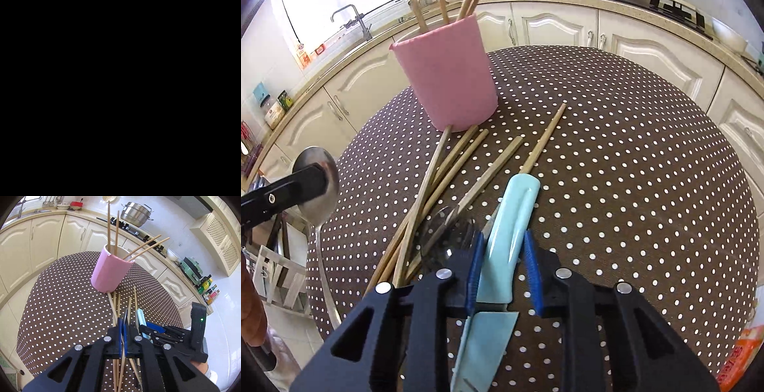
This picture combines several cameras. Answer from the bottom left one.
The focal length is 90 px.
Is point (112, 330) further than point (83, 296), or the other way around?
point (83, 296)

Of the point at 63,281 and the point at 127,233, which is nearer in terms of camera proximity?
the point at 63,281

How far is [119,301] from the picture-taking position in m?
0.25

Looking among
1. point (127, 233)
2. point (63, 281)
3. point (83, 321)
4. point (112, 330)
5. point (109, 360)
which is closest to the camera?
point (112, 330)

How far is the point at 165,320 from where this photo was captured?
31.0cm

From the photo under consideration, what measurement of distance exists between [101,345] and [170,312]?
0.38 metres

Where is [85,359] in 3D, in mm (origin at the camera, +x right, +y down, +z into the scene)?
(-30, 53, 61)

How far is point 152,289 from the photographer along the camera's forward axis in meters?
0.40

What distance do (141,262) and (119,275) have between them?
603mm

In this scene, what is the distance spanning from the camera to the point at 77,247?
828mm

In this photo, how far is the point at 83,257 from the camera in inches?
11.79

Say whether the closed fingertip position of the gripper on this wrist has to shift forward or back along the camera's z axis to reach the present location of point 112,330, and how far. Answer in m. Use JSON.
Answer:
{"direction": "back", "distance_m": 0.035}

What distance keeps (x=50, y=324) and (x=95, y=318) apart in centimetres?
10.0

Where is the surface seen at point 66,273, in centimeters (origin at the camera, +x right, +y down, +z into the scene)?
(-15.7, -6.6, 22.2)

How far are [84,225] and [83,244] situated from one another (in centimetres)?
20.7

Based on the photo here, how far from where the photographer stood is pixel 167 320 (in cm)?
31.3

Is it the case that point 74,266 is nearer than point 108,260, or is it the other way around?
point 108,260

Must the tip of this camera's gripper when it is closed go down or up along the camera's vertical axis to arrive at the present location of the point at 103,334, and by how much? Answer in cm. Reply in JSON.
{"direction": "down", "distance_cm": 4.3}

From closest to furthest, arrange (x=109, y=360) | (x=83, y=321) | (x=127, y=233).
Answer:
(x=109, y=360), (x=83, y=321), (x=127, y=233)

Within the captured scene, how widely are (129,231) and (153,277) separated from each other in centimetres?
52.4

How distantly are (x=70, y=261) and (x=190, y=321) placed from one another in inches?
51.11

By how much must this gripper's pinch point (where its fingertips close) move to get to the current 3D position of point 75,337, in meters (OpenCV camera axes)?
(-0.086, 0.042, 0.017)

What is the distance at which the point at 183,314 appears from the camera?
889 millimetres

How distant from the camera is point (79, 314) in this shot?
0.18 metres

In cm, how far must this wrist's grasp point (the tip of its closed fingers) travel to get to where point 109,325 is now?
7.9

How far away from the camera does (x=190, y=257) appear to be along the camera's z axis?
3.099 ft

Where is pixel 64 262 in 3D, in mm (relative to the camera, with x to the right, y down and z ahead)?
(-185, -112, 243)
